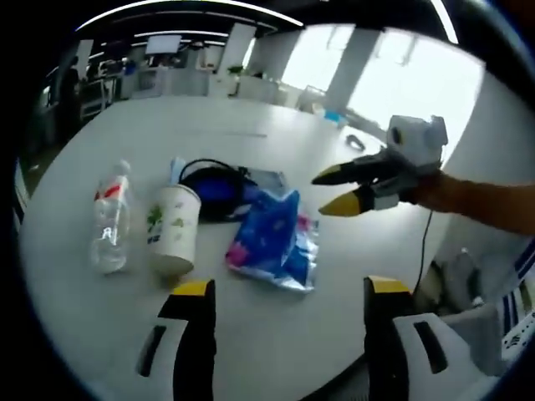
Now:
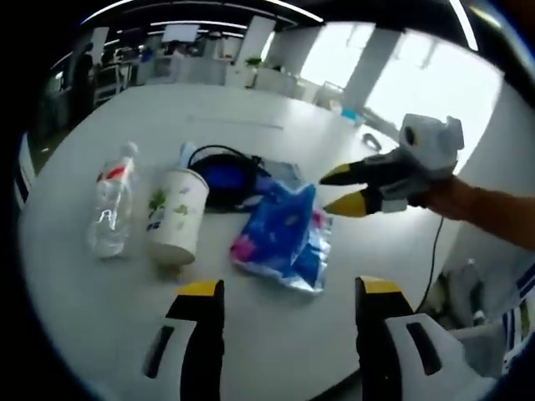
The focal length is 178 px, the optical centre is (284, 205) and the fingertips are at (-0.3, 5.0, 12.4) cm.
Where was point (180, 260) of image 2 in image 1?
[180, 269]
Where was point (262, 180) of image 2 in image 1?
[249, 189]
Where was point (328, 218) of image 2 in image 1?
[314, 221]
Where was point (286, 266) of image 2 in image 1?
[277, 267]
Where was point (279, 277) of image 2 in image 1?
[271, 278]
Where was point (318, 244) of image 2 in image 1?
[305, 246]
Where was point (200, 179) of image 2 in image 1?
[192, 193]
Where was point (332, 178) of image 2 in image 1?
[324, 178]
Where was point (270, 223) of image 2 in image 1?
[260, 229]
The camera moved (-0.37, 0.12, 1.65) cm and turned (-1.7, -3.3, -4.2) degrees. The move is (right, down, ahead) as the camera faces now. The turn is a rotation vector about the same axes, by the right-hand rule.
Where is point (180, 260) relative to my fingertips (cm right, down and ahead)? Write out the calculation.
In image 1: (180, 269)
Lens distortion: too large to triangulate
Depth ≈ 13.7 cm
Right of the camera ≈ -9.5 cm
Down from the camera ≈ 5.0 cm
From the fingertips = (right, down, depth) - fingertips = (-9.5, 5.0, 13.7) - (-0.3, 5.0, 12.4) = (-9.2, 0.0, 1.3) cm
Is that point where the fingertips would close? no
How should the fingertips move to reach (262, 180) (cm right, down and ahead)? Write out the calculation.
In image 1: (249, 189)
Lens distortion: small
Corrected for the turn = (249, 189) rotated by (1.7, 3.3, 4.2) degrees = (261, 182)
Shift in y = 182 - 180 = 2 px, too small to triangulate
Depth ≈ 26.4 cm
Right of the camera ≈ -3.4 cm
Down from the camera ≈ -3.9 cm
From the fingertips = (right, down, depth) - fingertips = (-3.4, -3.9, 26.4) - (-0.3, 5.0, 12.4) = (-3.1, -8.9, 14.0) cm
Is that point where the fingertips would close? no
